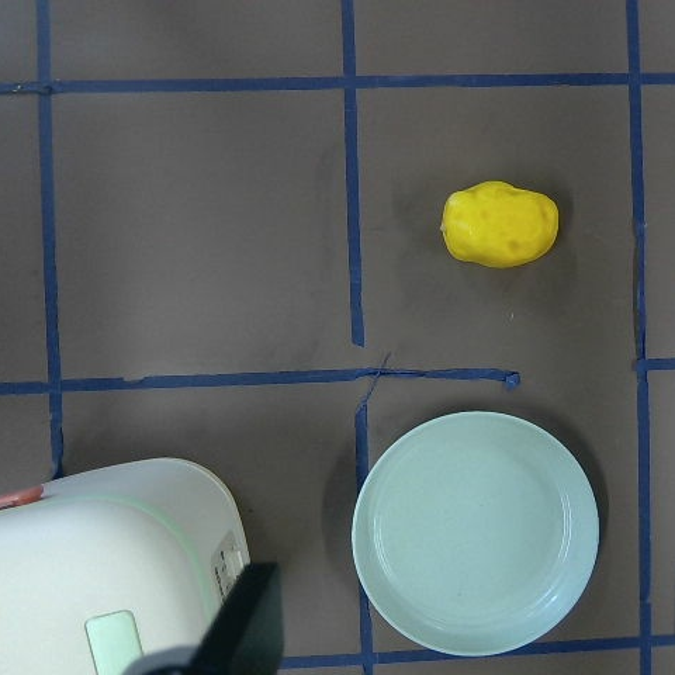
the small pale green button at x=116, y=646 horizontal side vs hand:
left
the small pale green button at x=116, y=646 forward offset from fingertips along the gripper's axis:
18.1 centimeters
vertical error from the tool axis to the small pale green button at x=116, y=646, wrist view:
down 12.6 centimeters
